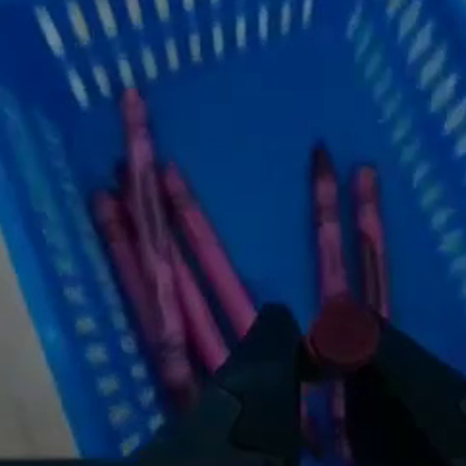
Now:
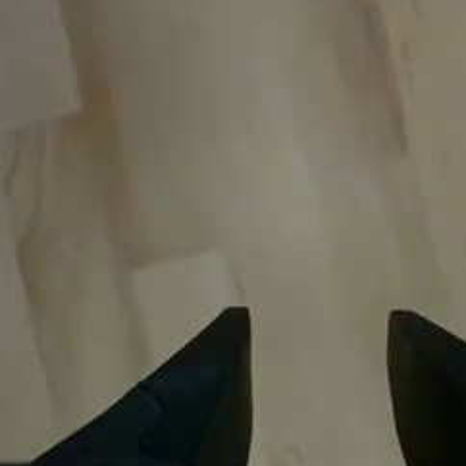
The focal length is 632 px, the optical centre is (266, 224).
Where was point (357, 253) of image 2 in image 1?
out of view
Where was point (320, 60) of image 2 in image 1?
out of view
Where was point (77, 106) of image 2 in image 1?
out of view
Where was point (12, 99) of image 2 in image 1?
out of view
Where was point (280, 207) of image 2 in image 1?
out of view
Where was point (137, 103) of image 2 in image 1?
out of view
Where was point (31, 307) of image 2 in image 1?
out of view
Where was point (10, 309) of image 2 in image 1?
out of view
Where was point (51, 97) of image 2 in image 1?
out of view
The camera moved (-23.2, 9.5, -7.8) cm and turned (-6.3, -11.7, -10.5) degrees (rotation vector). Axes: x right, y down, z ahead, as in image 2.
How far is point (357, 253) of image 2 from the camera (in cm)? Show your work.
Match in image 1: out of view, so can't triangulate
Depth ≈ 27.7 cm
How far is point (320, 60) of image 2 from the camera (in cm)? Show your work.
Match in image 1: out of view, so can't triangulate
Depth ≈ 28.4 cm
